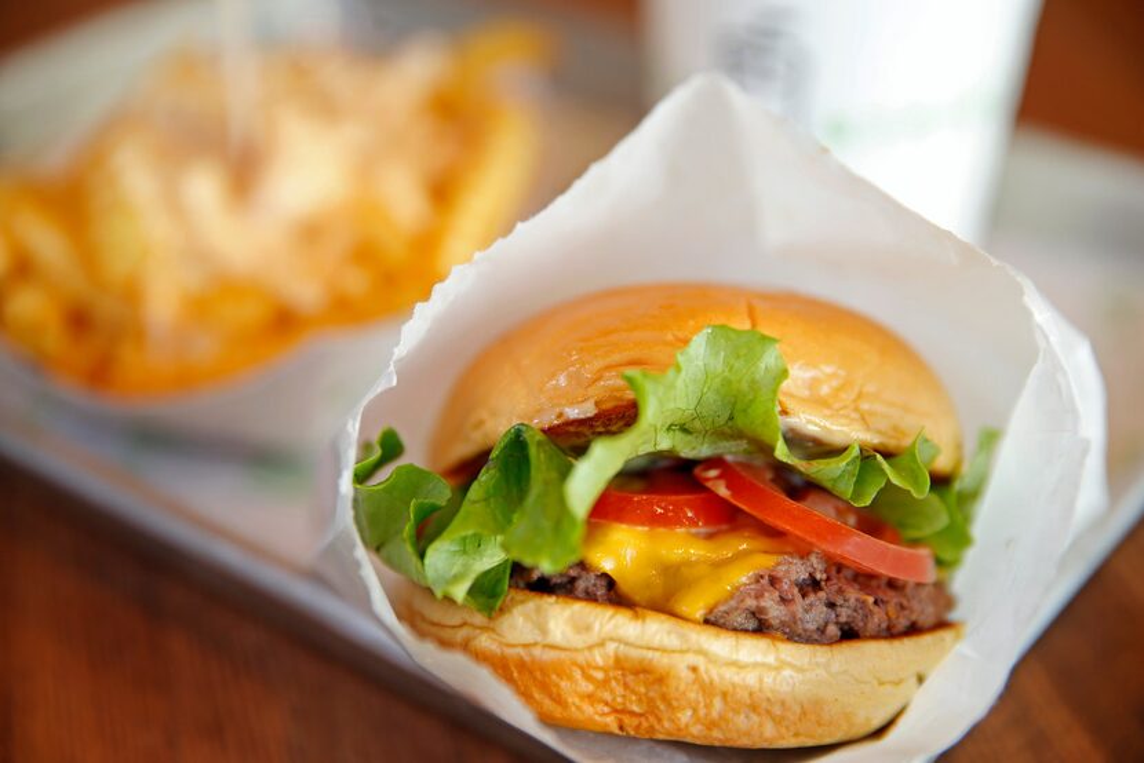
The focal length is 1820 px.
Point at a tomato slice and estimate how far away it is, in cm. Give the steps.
Location: (811, 522)
Opposite edges: (698, 467), (932, 580)
Size in the image = √((932 − 698)² + (580 − 467)²) = 260 px
Actual size ≈ 4.8 cm
Depth = focal length × actual size / size in the image = 1820 × 4.8 / 260 = 33.6 cm
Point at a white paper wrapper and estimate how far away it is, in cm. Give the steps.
Location: (816, 247)
Opposite edges: (458, 269), (1103, 478)
Size in the image = √((1103 − 458)² + (478 − 269)²) = 678 px
Actual size ≈ 14.0 cm
Depth = focal length × actual size / size in the image = 1820 × 14.0 / 678 = 37.6 cm
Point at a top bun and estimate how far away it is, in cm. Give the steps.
Location: (649, 338)
Opposite edges: (463, 375), (935, 375)
Size in the image = 935 − 463 = 472 px
Actual size ≈ 8.9 cm
Depth = focal length × actual size / size in the image = 1820 × 8.9 / 472 = 34.3 cm
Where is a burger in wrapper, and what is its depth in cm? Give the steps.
Location: (691, 515)
Opposite edges: (354, 504), (966, 526)
Size in the image = √((966 − 354)² + (526 − 504)²) = 612 px
Actual size ≈ 11.3 cm
Depth = focal length × actual size / size in the image = 1820 × 11.3 / 612 = 33.6 cm
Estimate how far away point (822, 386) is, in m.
0.335
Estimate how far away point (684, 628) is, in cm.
32.3
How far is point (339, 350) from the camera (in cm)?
48.9
